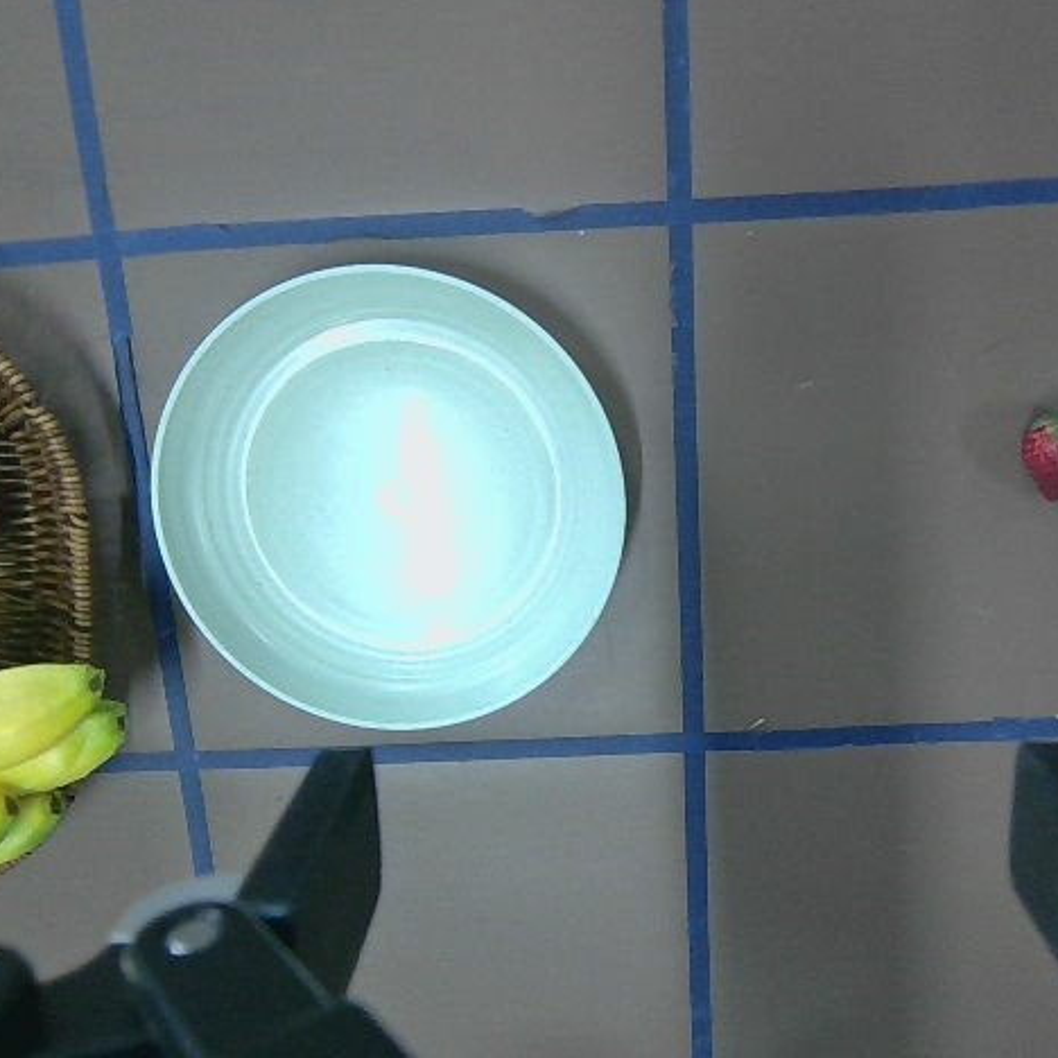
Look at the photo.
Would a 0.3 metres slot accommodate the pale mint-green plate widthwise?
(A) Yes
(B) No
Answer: A
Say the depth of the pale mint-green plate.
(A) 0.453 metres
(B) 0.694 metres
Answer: A
